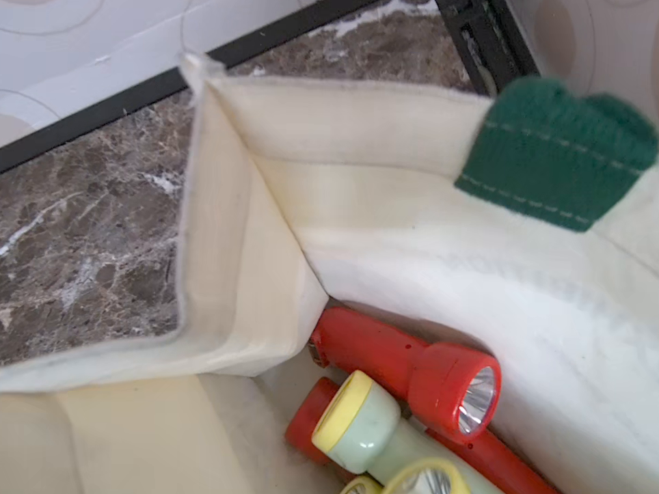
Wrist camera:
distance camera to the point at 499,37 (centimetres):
40
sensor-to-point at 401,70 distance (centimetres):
37
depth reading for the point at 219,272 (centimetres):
12
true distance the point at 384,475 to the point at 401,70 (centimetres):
27
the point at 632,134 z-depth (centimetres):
10
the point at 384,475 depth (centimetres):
23
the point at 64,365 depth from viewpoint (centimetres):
11
